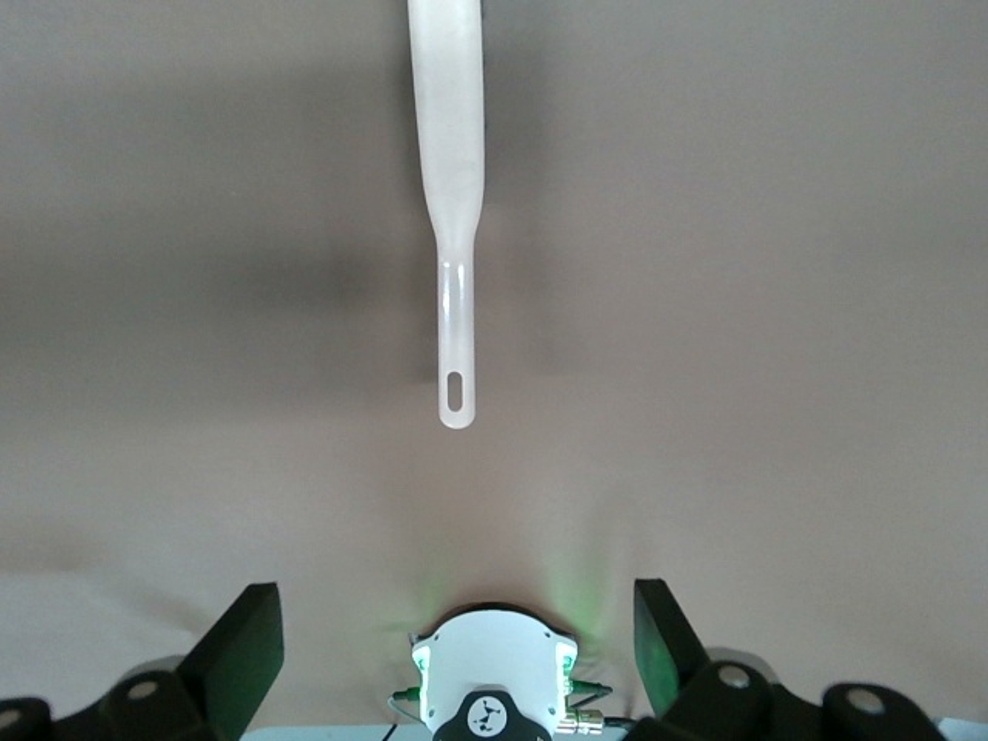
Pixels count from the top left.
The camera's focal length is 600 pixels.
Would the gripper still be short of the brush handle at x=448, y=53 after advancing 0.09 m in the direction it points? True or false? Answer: true
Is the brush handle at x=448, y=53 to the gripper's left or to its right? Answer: left
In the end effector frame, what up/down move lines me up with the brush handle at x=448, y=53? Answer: 0.211 m up
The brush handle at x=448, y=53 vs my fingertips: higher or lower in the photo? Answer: higher
